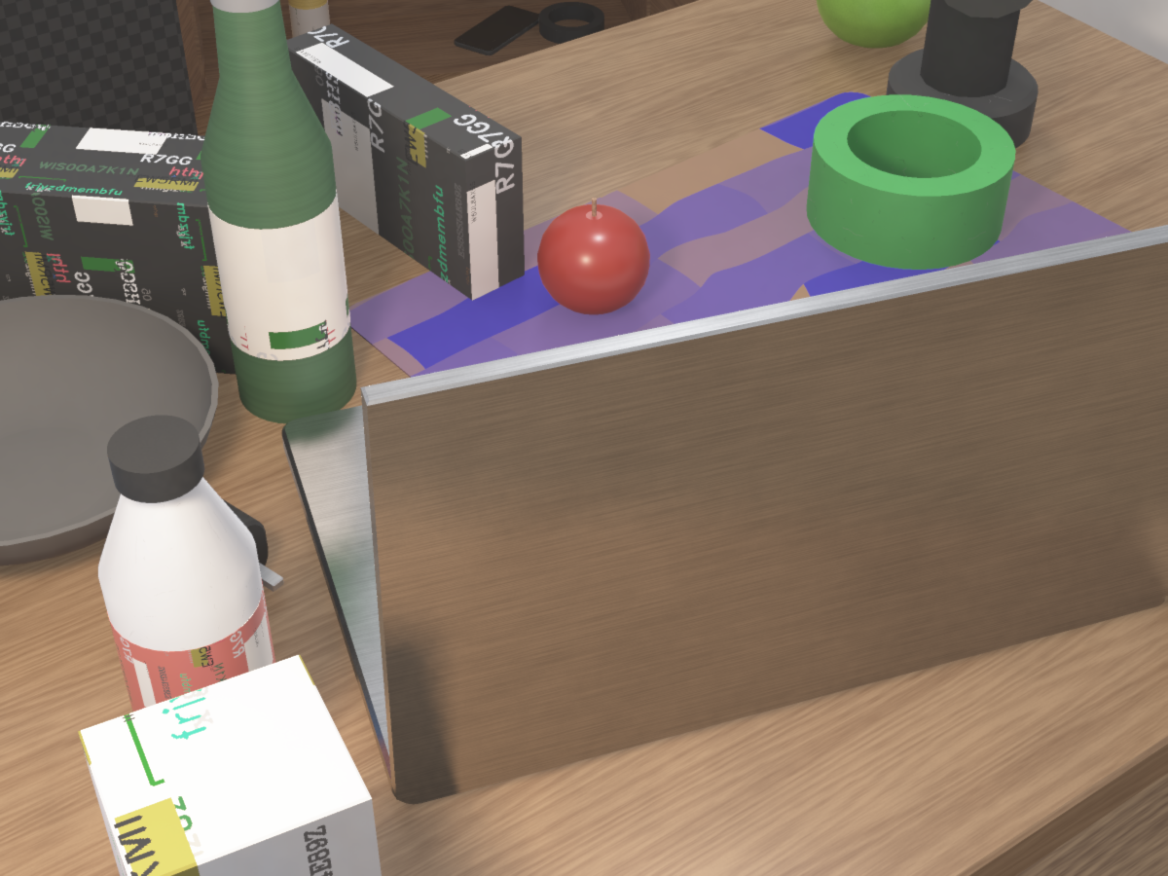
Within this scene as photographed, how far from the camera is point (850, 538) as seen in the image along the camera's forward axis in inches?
24.54

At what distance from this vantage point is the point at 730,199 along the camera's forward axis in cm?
100.0

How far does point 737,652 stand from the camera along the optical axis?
2.144 ft

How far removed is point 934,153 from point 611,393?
536 millimetres

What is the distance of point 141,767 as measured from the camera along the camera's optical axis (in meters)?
0.507

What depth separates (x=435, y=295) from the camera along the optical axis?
3.027ft

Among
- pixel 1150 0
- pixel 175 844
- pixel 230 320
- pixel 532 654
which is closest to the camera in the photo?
pixel 175 844

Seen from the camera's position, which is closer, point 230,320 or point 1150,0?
point 230,320

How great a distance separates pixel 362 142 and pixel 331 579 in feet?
0.990

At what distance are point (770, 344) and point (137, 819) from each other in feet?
0.788

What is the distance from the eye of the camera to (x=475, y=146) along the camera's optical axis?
871 millimetres

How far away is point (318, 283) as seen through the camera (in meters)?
0.794

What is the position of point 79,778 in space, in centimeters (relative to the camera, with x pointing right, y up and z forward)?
(-20.1, -13.6, 66.8)

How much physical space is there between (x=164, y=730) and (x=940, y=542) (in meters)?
0.300

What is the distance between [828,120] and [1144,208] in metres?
0.197

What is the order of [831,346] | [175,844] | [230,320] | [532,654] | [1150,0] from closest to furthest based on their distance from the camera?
[175,844]
[831,346]
[532,654]
[230,320]
[1150,0]

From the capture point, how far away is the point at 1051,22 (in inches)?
46.50

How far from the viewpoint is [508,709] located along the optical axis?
2.065 ft

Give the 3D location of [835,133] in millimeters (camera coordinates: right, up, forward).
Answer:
(145, 175, 964)

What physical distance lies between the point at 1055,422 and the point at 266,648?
30.0 centimetres

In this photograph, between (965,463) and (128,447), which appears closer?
(128,447)

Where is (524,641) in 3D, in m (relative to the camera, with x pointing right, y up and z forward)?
(-0.021, -0.073, 0.602)
